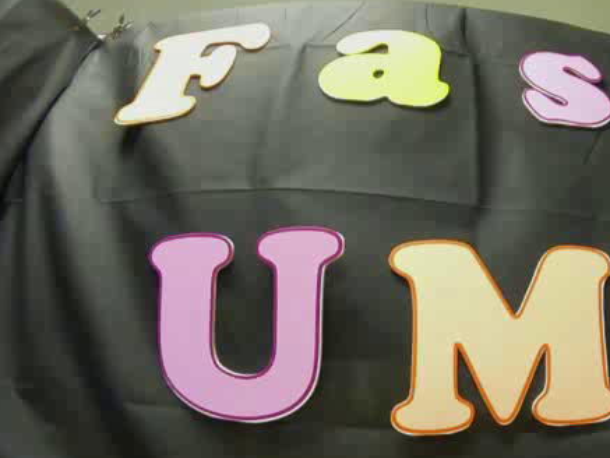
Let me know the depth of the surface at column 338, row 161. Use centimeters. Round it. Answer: Roughly 69 cm.
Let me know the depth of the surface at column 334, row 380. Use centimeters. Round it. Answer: Roughly 58 cm.
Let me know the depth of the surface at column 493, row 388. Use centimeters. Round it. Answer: Roughly 52 cm.
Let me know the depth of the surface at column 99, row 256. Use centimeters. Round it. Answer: Roughly 71 cm.
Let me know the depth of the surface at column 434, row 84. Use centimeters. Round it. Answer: Roughly 73 cm.
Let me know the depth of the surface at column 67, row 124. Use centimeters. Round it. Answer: Roughly 84 cm.
